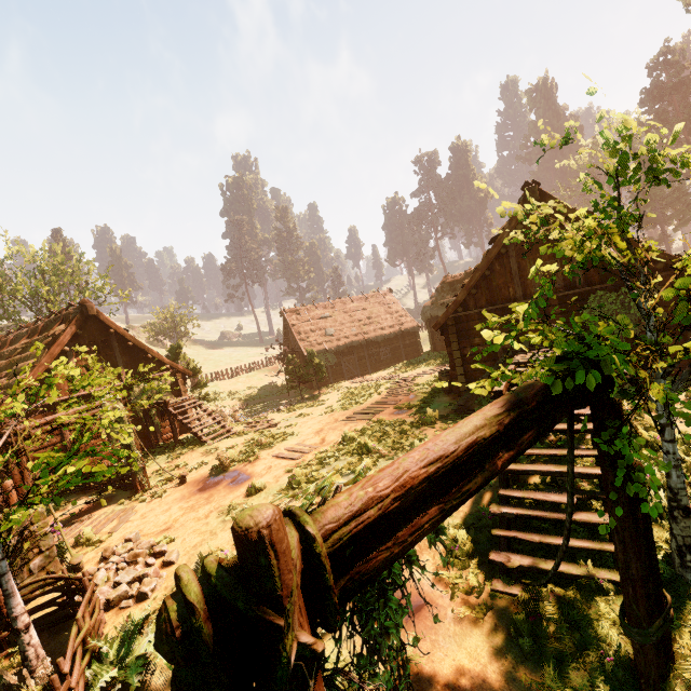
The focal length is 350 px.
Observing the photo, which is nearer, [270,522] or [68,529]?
[270,522]

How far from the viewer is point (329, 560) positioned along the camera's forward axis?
1423 millimetres

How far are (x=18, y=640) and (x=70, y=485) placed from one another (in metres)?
2.87

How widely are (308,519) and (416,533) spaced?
2.06 feet

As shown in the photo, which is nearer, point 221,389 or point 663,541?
point 663,541

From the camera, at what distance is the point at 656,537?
15.8 ft

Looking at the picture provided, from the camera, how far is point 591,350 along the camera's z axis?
304 centimetres

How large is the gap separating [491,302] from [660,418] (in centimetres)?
1298

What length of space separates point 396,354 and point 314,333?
8.56 m

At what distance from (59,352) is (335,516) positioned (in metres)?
19.4

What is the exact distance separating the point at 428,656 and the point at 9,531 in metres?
7.69

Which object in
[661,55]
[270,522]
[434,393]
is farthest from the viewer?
[661,55]

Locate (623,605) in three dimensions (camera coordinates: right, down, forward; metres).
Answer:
(2.85, 2.66, 3.54)

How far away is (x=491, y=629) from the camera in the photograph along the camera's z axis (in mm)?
4578

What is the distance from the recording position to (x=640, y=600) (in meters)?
3.26

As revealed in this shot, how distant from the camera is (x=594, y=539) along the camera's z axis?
523 cm

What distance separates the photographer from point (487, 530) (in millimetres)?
6238

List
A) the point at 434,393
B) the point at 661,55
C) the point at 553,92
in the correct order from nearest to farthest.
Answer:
the point at 434,393 → the point at 661,55 → the point at 553,92

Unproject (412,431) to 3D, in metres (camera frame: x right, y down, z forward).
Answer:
(2.33, 2.96, 11.92)

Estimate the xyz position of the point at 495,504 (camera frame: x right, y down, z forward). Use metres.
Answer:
(2.52, 2.68, 5.82)

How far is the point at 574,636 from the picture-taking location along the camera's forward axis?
164 inches

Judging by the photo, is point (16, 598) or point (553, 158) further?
point (553, 158)

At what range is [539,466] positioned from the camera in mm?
5789
